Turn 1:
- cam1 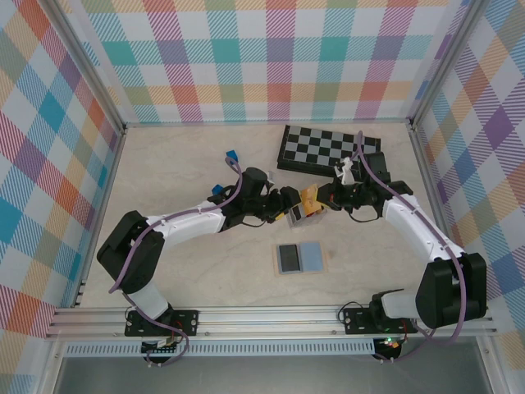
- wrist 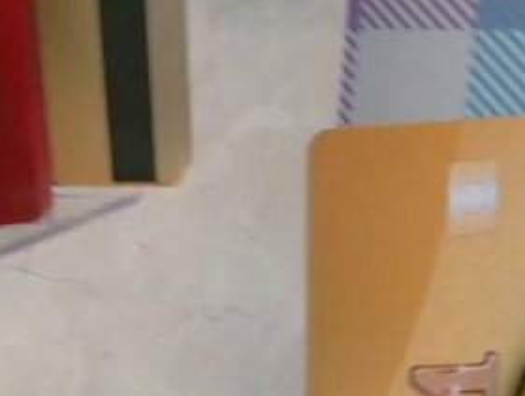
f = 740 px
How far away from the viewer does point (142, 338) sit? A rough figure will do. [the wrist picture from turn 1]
approx. 348 mm
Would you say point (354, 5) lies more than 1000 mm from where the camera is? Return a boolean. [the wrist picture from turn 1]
false
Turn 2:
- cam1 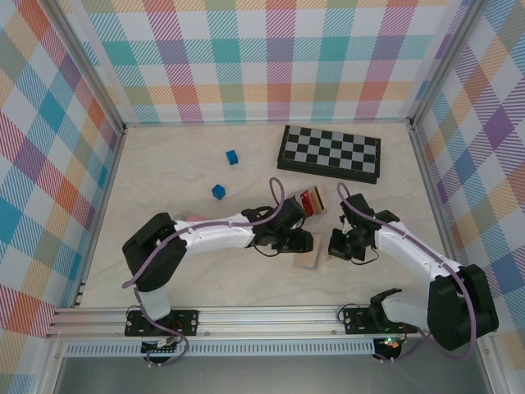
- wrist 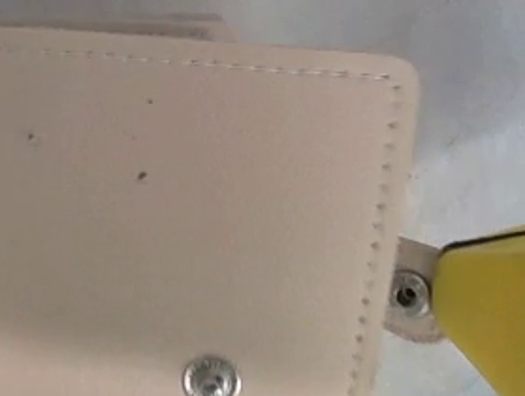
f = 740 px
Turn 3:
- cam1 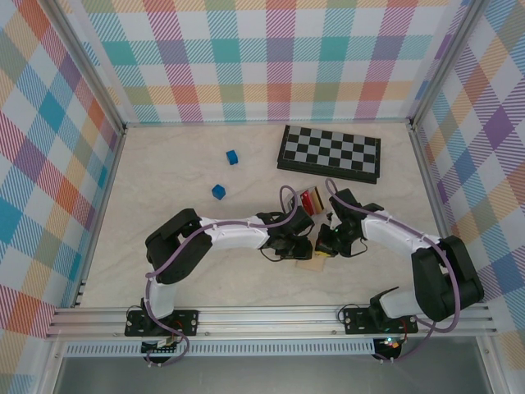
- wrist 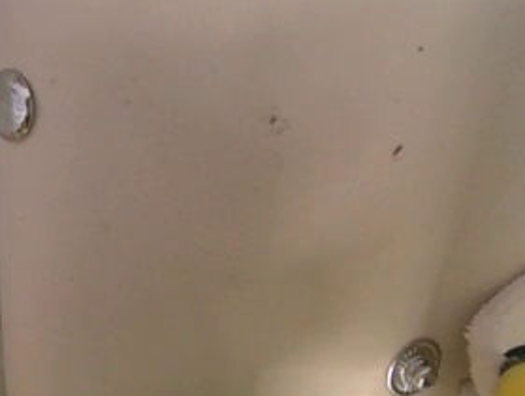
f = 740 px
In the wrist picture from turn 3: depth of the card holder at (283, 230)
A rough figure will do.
approx. 80 mm
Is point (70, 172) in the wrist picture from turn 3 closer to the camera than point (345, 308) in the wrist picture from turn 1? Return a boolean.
true
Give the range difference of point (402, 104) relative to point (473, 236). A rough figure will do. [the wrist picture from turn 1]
approx. 515 mm
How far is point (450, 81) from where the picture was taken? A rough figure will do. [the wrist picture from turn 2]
approx. 219 mm
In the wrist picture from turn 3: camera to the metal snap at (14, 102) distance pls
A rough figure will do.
approx. 67 mm
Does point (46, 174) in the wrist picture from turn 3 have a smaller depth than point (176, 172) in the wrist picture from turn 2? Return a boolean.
true
